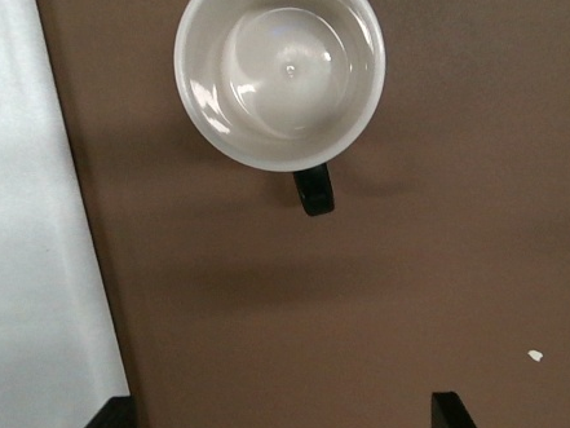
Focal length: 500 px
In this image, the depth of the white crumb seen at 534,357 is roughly 0.344 metres.
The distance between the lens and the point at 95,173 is 0.337 metres.
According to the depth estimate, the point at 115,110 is 0.325 metres from the camera.
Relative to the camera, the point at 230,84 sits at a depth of 0.310 metres.
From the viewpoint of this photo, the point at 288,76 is 0.309 metres away.
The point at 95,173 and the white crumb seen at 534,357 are 0.329 metres apart.
